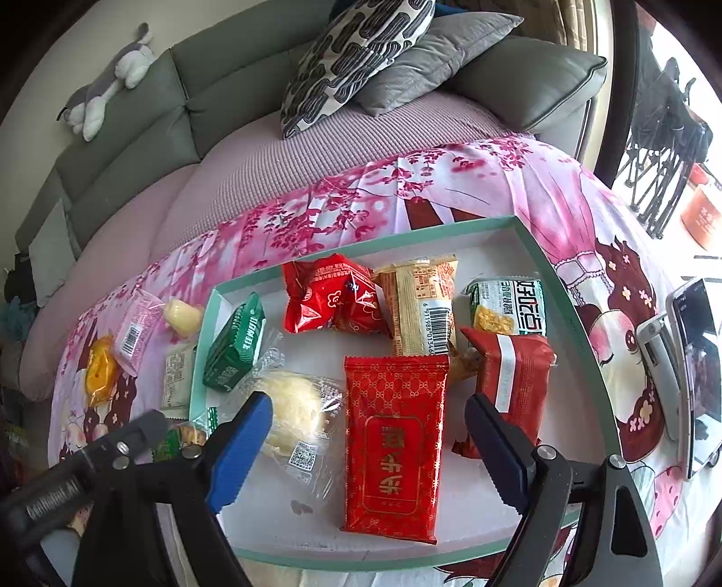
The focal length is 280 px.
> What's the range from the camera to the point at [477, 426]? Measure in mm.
It's 92mm away.
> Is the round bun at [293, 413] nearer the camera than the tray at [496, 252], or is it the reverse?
The round bun is in front.
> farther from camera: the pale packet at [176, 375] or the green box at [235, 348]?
The pale packet is more distant.
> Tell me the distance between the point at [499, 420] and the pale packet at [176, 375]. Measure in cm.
Just about 26cm.
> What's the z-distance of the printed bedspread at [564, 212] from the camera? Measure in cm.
The printed bedspread at [564, 212] sits about 23cm away.
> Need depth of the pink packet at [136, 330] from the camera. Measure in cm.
Maybe 25cm.
